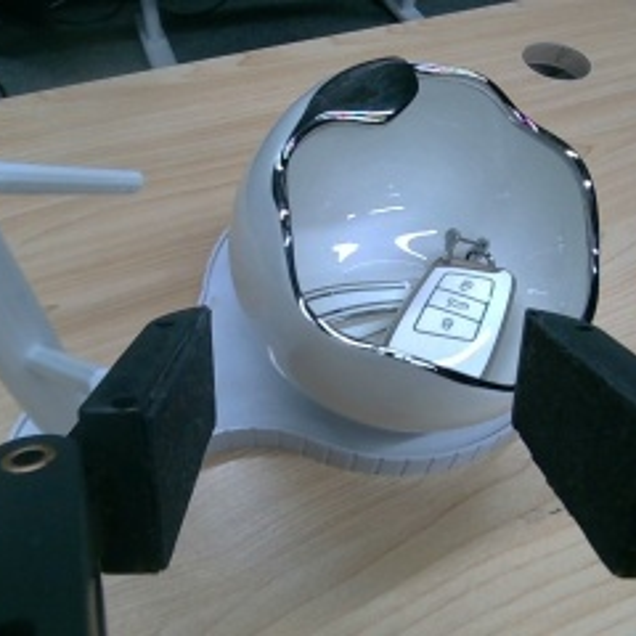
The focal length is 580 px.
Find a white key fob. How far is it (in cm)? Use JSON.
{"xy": [457, 308], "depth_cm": 22.3}
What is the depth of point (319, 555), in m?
0.213
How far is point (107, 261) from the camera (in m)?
0.290
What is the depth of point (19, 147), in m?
0.336
